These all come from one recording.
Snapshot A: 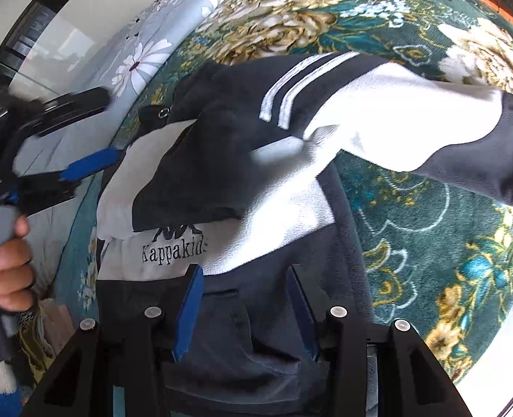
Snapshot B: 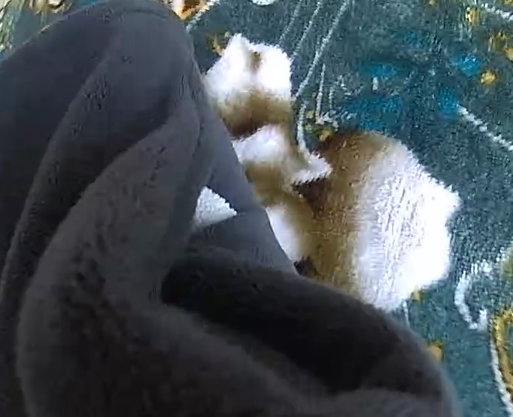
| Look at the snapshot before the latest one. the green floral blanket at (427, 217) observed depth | 6 inches |
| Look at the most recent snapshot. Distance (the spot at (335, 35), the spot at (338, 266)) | 3 inches |
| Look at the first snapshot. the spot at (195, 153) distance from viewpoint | 7 inches |
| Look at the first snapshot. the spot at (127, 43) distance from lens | 20 inches |
